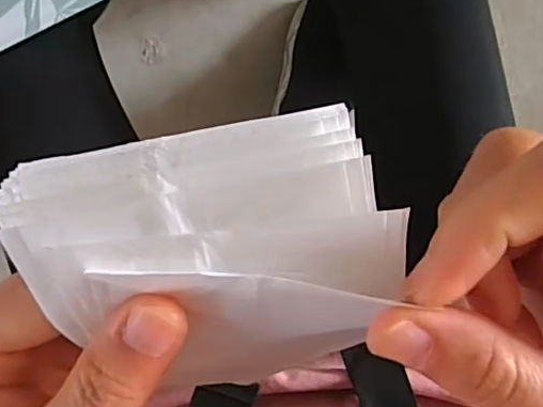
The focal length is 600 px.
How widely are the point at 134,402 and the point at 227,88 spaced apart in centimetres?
79.8

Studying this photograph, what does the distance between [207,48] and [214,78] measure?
4.4 cm

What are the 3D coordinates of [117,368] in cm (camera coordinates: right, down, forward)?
(-3.6, 3.8, 14.0)

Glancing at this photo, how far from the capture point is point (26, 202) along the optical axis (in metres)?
0.128

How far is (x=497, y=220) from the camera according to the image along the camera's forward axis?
0.123 meters

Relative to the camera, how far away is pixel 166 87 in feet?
2.886

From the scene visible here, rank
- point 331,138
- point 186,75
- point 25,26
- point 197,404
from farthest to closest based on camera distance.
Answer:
point 186,75 > point 25,26 > point 197,404 > point 331,138

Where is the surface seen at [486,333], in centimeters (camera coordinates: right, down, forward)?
(4.7, 2.8, 13.1)

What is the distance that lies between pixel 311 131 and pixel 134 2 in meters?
0.783

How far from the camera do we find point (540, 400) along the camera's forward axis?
5.01 inches

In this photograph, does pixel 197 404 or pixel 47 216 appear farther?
pixel 197 404

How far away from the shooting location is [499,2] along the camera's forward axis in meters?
0.916

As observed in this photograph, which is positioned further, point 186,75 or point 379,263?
point 186,75

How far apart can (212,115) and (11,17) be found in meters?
0.545

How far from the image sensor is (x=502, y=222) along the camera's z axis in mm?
123

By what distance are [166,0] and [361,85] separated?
50.9cm

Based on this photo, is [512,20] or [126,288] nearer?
[126,288]

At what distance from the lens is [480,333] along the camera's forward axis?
0.130 metres

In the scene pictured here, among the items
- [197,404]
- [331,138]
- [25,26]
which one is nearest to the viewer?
[331,138]

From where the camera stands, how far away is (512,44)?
0.917 m

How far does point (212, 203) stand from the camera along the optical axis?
12.8 centimetres

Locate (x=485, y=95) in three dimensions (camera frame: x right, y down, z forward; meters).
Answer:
(0.141, -0.071, 0.396)

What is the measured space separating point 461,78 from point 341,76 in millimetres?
90
